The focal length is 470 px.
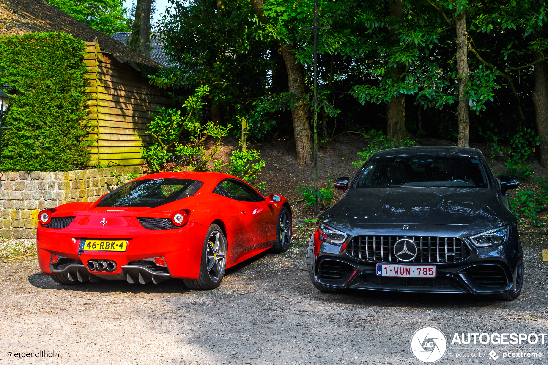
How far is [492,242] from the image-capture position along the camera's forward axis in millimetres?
4117

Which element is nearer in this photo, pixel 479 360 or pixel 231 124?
pixel 479 360

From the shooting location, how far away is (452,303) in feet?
14.8

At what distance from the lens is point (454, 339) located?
3.56 m

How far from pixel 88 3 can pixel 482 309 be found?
132 ft

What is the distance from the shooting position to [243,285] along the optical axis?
212 inches

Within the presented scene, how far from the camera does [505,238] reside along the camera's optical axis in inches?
164

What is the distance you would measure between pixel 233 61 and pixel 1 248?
8.61m

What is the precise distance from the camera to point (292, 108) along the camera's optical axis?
1251 centimetres

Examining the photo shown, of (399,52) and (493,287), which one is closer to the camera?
(493,287)

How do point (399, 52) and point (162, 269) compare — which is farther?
point (399, 52)

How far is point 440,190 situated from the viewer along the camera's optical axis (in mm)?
5148

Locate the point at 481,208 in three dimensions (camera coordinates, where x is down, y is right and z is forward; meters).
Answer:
(0.25, 2.01, 4.55)

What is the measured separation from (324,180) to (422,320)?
8.31 meters

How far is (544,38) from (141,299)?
10.3 meters

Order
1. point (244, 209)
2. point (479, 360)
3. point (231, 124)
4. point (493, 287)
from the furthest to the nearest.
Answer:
1. point (231, 124)
2. point (244, 209)
3. point (493, 287)
4. point (479, 360)

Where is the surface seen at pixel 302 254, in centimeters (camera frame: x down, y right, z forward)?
(109, 42, 709)

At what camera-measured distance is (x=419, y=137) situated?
13734 millimetres

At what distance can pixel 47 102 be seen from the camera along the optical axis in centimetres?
948

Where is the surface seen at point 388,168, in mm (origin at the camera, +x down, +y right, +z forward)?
(-180, 1445, 5930)

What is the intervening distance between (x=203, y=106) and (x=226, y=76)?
1.99 m

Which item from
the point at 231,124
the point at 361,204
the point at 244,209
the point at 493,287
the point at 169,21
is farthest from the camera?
the point at 169,21

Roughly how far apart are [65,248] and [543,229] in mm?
7685
